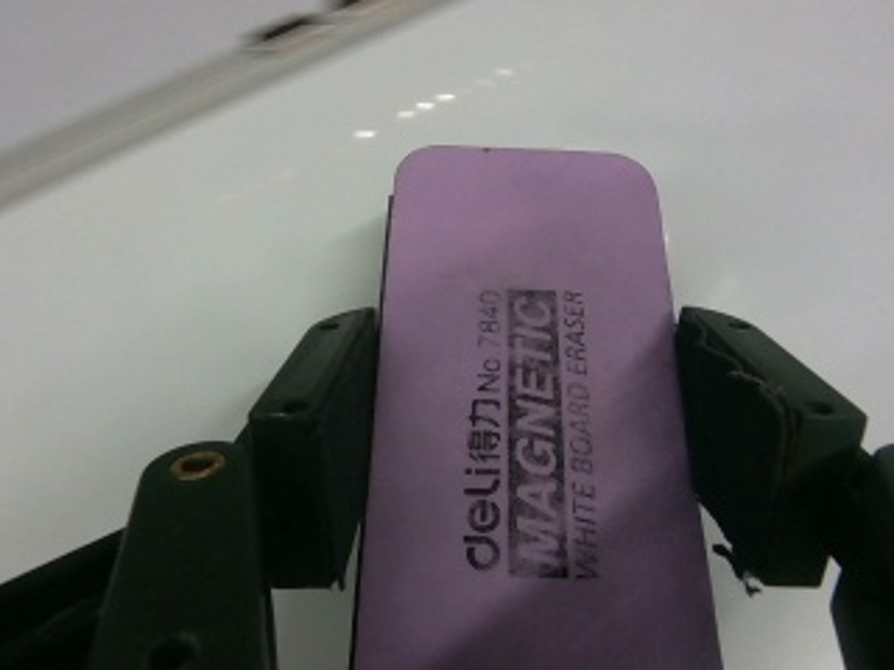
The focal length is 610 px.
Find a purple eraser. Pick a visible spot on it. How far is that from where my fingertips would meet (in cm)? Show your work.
Where the fingertips would meet: pixel (521, 375), depth ≈ 11.4 cm
Purple eraser: pixel (537, 568), depth ≈ 7.7 cm
Forward = object depth − fingertip depth = 7.7 − 11.4 = -3.7 cm
Right of the fingertips ≈ -0.1 cm
Down from the fingertips ≈ 2.2 cm
Straight-line distance = √(forward² + right² + down²) = √((-3.7)² + (-0.1)² + 2.2²) = 4.3 cm
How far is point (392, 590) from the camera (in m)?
0.075
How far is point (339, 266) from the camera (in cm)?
14.2
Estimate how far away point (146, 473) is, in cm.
6.5
